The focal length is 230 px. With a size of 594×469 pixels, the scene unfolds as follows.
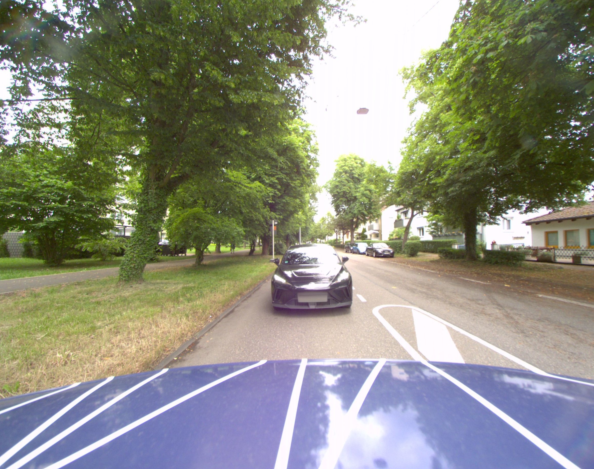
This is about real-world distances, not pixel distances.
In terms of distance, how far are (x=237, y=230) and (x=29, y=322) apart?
7848mm

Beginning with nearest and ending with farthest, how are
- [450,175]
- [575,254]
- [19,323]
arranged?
[19,323] < [450,175] < [575,254]

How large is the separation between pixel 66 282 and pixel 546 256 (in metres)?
23.5

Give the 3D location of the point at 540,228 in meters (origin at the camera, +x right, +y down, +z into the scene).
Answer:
(17.55, -0.44, 16.09)

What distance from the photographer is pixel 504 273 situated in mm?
10280

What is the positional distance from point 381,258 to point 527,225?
10820 millimetres

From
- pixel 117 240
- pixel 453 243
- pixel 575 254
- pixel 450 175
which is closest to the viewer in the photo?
pixel 450 175

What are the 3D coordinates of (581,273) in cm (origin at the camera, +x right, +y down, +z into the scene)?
(1233, 169, 950)

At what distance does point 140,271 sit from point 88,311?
1690 mm

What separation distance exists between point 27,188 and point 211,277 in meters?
9.29

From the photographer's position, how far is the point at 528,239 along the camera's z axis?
20462mm

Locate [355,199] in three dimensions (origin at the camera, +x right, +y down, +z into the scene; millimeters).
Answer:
(9602, -5548, 37280)

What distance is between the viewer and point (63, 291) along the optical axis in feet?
23.7

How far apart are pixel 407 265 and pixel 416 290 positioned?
759 cm

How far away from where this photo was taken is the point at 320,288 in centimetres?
476

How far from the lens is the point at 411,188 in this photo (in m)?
13.3

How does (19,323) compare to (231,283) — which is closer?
(19,323)

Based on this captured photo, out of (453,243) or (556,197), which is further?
(453,243)

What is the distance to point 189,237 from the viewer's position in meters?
10.3

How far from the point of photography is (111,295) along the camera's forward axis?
619 cm

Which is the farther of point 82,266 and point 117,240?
point 117,240

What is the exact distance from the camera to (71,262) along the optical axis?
53.7 ft

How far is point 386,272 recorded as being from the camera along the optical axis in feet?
38.4
